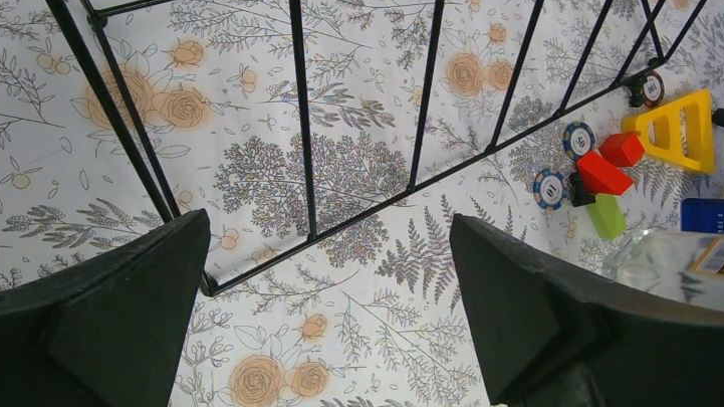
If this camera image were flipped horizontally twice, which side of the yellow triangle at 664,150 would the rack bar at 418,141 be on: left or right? Left.
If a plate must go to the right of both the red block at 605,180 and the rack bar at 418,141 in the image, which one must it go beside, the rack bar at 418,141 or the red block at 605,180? The red block.
